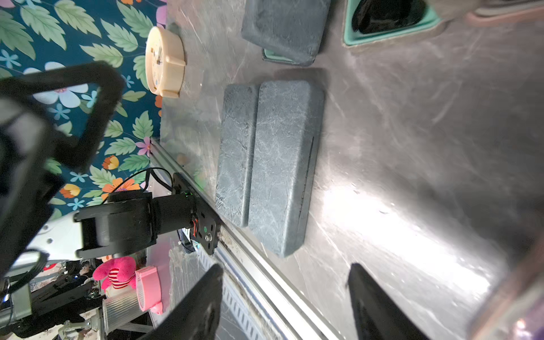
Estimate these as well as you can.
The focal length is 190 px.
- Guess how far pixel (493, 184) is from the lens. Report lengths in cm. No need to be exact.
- 11 cm or so.
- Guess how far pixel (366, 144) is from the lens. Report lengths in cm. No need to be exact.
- 16 cm or so.
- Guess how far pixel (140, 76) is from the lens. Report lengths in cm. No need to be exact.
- 52 cm or so.
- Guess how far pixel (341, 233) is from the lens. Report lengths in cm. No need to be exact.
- 18 cm or so.
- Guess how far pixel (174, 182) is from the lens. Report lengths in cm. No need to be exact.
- 44 cm or so.
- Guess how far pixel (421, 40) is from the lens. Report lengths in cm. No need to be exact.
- 13 cm or so.
